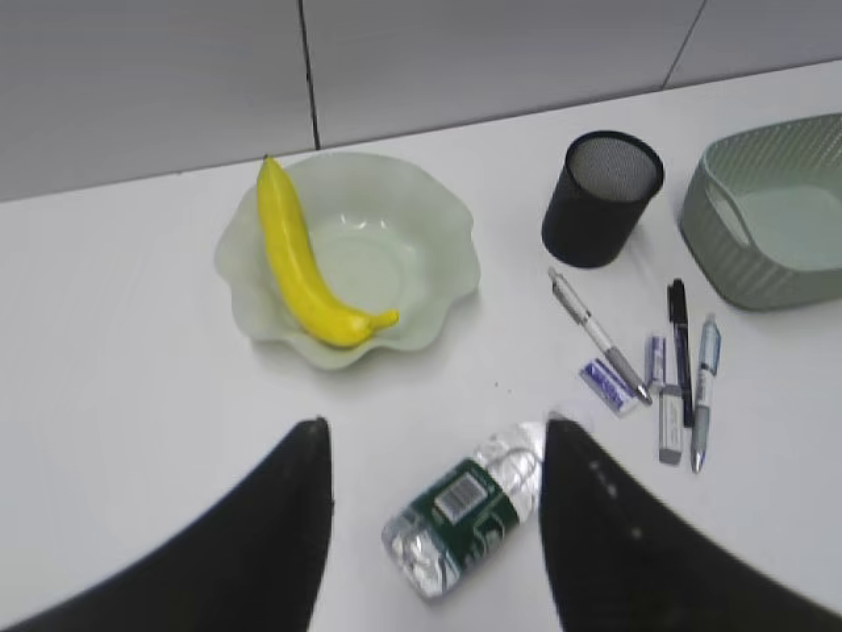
[request] Whats the length of the pen holder
Answer in a sentence.
[reply] From one end to the other, the pen holder is roughly 122 mm.
[request] I'd like the distance from the camera to the pen holder. Answer in a sentence.
[reply] Along the camera's viewing axis, the pen holder is 519 mm out.
[request] How far apart are the pen holder at (603,199) and the plate at (442,283) in real space, point to point? Answer in a sentence.
[reply] The distance of the pen holder from the plate is about 148 mm.
[request] How far does the plate lie from the point of view of this shot? Answer in a sentence.
[reply] In this image, the depth of the plate is roughly 553 mm.
[request] The pen holder: how wide? Tell me briefly.
[reply] In reality, the pen holder is 73 mm wide.
